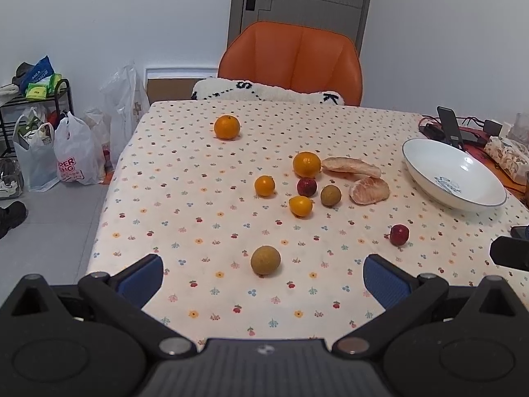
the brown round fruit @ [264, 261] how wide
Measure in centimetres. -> Close to 2.8 centimeters.
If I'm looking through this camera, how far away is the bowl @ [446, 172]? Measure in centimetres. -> Somewhere near 48.8 centimeters.
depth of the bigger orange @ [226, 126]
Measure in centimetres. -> That's 47.8 centimeters.
